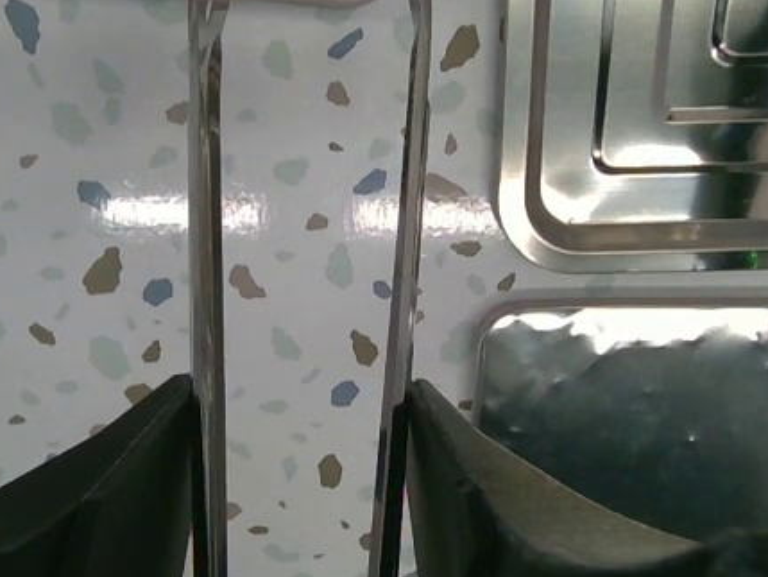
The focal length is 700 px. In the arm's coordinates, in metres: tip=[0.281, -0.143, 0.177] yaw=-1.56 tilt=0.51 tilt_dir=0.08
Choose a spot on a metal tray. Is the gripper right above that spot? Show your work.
Metal tray: at (704, 420)
Spot straight below the gripper: (328, 206)
Gap right in the image ~ 0.184 m
Gap up in the image ~ -0.104 m
Image right, in the arm's axes = (cos(yaw), sin(yaw)) = (cos(-1.56), sin(-1.56)) = (0.011, -1.000)
Image up, in the arm's axes = (-sin(yaw), cos(yaw)) = (1.000, 0.011)
Move = gap right * image right + gap up * image up = 0.184 * (0.011, -1.000) + (-0.104) * (1.000, 0.011) = (-0.102, -0.185) m
New position = tip + move = (0.281, -0.143) + (-0.102, -0.185) = (0.179, -0.328) m
Distance to move = sqrt((-0.102)**2 + (-0.185)**2) = 0.211 m
Lined up (within 0.02 m)? 0.211 >= 0.02, so no
